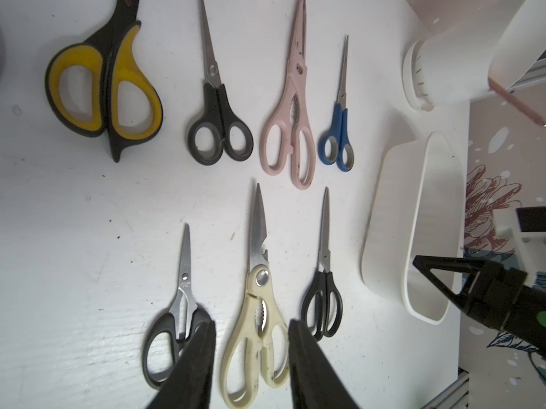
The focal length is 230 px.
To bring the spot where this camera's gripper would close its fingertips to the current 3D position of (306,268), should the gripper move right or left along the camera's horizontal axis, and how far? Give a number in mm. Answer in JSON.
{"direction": "right", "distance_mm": 47}

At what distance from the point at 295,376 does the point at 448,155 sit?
423 millimetres

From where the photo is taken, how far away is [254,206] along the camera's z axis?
222 millimetres

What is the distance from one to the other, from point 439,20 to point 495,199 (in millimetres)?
446

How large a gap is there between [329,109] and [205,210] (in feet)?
0.668

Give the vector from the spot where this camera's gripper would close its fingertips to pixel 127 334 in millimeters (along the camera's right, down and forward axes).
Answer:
(-99, 41, 66)

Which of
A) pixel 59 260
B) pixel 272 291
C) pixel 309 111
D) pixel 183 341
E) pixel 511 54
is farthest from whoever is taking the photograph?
pixel 511 54

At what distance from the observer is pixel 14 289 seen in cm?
12.4

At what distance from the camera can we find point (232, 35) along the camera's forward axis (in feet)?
0.695

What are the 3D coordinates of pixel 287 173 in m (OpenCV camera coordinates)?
(0.014, -0.032, 0.257)

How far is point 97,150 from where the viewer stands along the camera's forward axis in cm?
14.8

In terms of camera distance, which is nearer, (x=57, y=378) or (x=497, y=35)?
(x=57, y=378)

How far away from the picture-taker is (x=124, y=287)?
160 mm

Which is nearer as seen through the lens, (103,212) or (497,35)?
(103,212)

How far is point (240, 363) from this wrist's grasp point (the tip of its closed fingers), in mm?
161

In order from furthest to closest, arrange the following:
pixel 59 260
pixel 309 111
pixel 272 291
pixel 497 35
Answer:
pixel 497 35 → pixel 309 111 → pixel 272 291 → pixel 59 260

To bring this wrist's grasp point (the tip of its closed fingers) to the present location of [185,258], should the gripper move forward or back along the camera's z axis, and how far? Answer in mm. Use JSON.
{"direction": "forward", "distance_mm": 90}

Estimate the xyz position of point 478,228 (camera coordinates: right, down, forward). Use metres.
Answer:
(0.555, 0.059, 0.678)

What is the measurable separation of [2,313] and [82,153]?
0.325ft

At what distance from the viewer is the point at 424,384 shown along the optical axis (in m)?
0.487

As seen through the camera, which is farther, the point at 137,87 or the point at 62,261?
the point at 137,87

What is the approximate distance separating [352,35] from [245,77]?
0.671 ft

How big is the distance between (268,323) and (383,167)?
0.904ft

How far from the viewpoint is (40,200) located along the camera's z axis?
0.427 ft

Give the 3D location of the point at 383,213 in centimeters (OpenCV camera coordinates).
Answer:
(15.0, 1.1, 33.2)

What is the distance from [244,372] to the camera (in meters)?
0.227

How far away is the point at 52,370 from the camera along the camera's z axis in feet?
0.444
